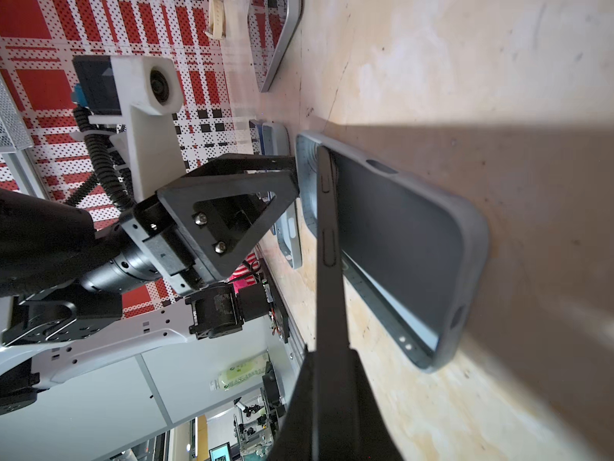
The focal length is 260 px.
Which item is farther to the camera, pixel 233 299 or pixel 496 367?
pixel 233 299

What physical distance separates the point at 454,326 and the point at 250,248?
5.14 inches

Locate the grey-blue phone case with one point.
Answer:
(398, 239)

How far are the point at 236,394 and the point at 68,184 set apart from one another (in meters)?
0.848

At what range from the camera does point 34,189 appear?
1.999ft

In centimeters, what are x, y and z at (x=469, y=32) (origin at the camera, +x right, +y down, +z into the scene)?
(4.5, -5.1, 6.6)

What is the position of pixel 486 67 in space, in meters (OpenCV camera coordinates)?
(0.048, -0.041, 0.063)

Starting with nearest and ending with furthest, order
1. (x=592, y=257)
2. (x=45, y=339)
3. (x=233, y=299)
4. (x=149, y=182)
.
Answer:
(x=592, y=257)
(x=149, y=182)
(x=45, y=339)
(x=233, y=299)

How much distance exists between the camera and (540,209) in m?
0.058

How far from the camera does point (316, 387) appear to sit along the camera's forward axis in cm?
6.3

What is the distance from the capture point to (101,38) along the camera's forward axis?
0.568 meters

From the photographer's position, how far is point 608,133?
0.044m

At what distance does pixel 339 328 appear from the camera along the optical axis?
0.071 m

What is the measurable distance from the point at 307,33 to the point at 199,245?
14.3 cm

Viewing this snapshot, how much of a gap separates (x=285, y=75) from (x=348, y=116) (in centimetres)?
11.3

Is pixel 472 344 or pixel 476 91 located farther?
pixel 472 344

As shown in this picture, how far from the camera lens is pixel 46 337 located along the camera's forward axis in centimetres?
24.4

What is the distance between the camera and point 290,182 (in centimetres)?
16.6
